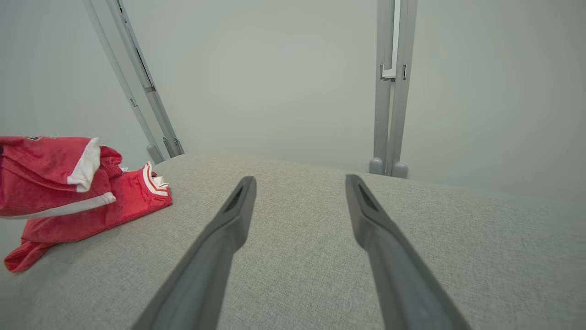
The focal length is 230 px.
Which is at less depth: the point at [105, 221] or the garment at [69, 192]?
The garment at [69, 192].
